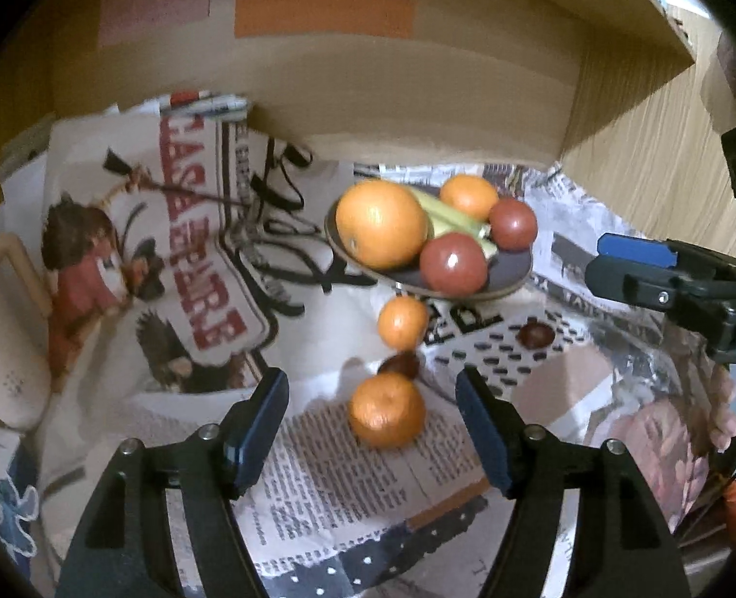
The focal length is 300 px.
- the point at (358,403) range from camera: 0.13 m
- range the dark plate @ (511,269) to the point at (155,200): 0.31 m
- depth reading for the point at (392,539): 0.10 m
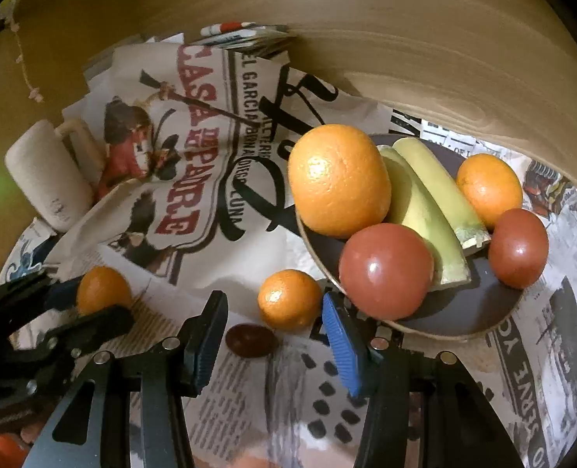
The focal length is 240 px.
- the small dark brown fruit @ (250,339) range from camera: 0.12 m
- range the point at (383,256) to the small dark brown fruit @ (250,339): 0.08 m
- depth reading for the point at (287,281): 0.12 m
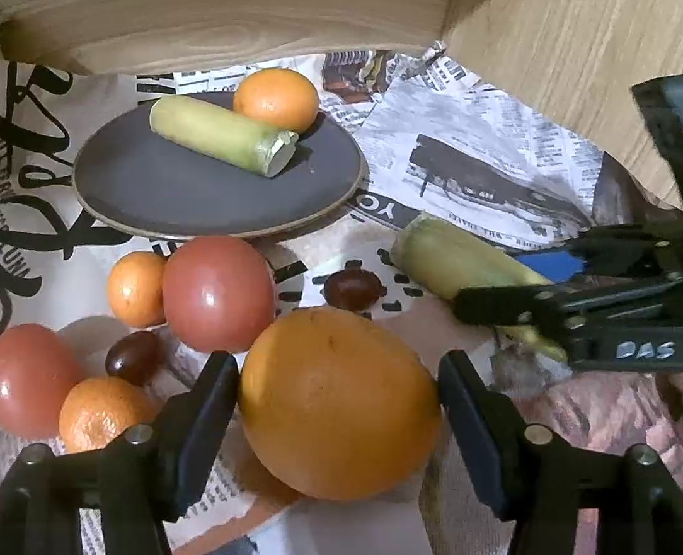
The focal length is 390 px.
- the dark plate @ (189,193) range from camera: 0.22 m
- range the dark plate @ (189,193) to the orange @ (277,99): 0.09 m
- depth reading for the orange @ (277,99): 0.24 m
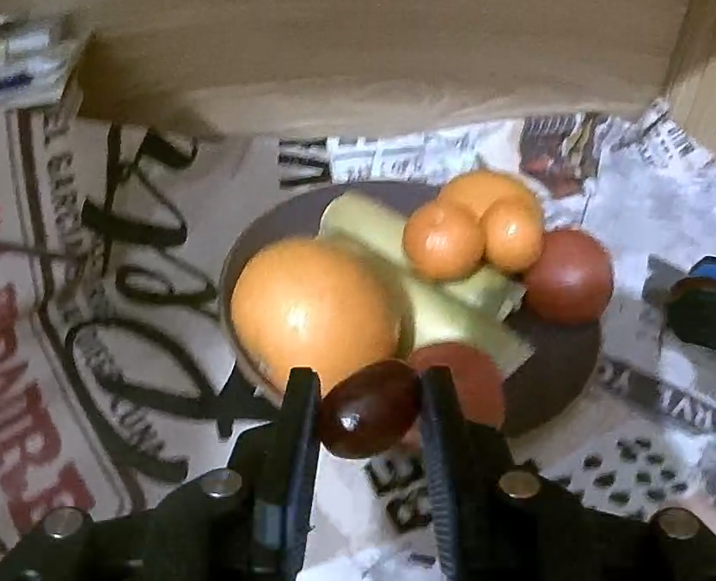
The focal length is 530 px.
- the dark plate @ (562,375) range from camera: 0.24 m
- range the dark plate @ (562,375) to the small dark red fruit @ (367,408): 0.15 m
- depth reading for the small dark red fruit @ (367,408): 0.12 m
